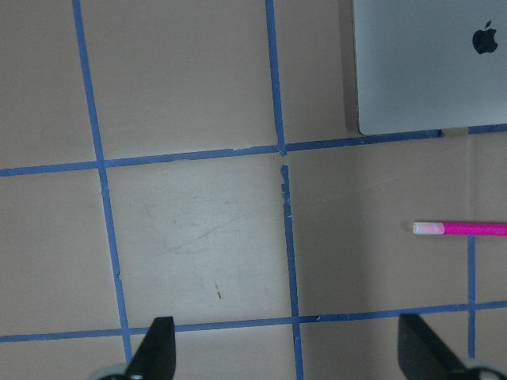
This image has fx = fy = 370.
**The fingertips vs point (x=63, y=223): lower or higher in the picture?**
Lower

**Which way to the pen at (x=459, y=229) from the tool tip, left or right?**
Right

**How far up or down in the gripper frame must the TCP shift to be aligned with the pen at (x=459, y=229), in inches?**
1.1 in down

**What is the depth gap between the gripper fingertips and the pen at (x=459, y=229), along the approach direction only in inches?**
12.6 in

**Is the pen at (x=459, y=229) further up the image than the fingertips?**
Yes

